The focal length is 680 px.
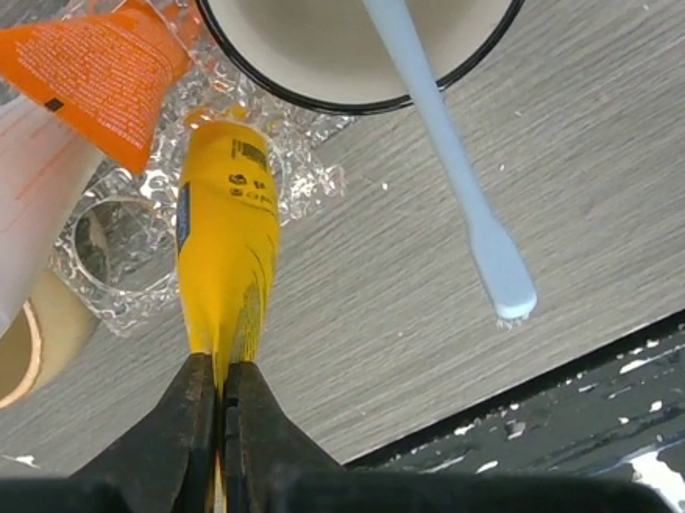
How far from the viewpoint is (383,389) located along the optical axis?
1.176 feet

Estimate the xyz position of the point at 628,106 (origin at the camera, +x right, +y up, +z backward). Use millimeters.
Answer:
(113, 60, -297)

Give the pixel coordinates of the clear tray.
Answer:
(314, 178)

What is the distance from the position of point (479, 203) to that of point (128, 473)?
0.375ft

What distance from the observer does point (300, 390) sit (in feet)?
1.17

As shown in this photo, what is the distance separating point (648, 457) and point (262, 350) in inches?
8.21

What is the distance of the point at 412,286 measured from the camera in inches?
13.06

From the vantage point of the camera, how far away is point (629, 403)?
36.2cm

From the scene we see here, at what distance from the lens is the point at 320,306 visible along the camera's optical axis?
1.100 ft

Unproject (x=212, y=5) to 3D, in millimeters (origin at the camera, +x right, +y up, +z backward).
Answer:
(-35, 67, -179)

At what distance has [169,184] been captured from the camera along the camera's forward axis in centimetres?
22.0

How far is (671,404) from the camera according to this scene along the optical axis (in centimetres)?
36.2

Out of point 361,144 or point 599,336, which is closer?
point 361,144

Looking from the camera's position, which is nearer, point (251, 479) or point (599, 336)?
point (251, 479)

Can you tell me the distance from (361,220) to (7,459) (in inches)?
10.32

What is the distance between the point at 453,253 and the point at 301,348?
0.291 feet

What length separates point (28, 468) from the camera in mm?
383

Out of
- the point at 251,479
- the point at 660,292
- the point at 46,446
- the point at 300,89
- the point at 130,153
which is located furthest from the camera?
the point at 46,446
